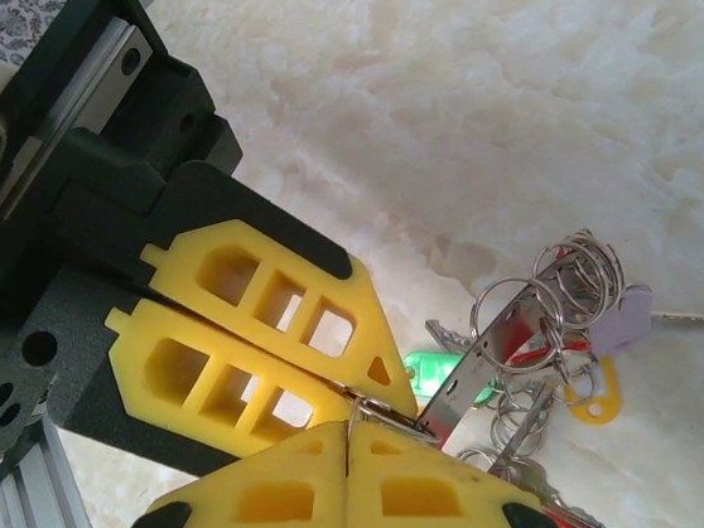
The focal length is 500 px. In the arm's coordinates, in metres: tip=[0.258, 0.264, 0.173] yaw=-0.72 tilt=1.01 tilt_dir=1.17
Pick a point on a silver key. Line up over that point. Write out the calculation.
Silver key: at (529, 475)
Where the gripper would land: (506, 489)
Gap right in the picture ≈ 0.011 m
Gap up in the picture ≈ 0.006 m
Picture right, in the arm's axes = (cos(yaw), sin(yaw)) = (cos(-0.72), sin(-0.72)) = (0.752, -0.659)
Picture up, in the arm's axes = (-sin(yaw), cos(yaw)) = (0.659, 0.752)
Move = gap right × picture right + gap up × picture up = 0.011 × (0.752, -0.659) + 0.006 × (0.659, 0.752) = (0.012, -0.003) m
Target = tip + move = (0.258, 0.264) + (0.012, -0.003) = (0.270, 0.261) m
Distance to move = √(0.012² + (-0.003)²) = 0.012 m
Lined up before moving (within 0.02 m)? 0.012 < 0.02, so yes
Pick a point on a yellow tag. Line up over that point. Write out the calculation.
Yellow tag: at (602, 407)
Where the gripper would land: (506, 489)
Gap right in the picture ≈ 0.047 m
Gap up in the picture ≈ 0.032 m
Picture right, in the arm's axes = (cos(yaw), sin(yaw)) = (cos(-0.72), sin(-0.72)) = (0.752, -0.659)
Picture up, in the arm's axes = (-sin(yaw), cos(yaw)) = (0.659, 0.752)
Move = gap right × picture right + gap up × picture up = 0.047 × (0.752, -0.659) + 0.032 × (0.659, 0.752) = (0.056, -0.007) m
Target = tip + move = (0.258, 0.264) + (0.056, -0.007) = (0.314, 0.257) m
Distance to move = √(0.056² + (-0.007)²) = 0.056 m
Lined up before moving (within 0.02 m)? 0.056 ≥ 0.02, so no
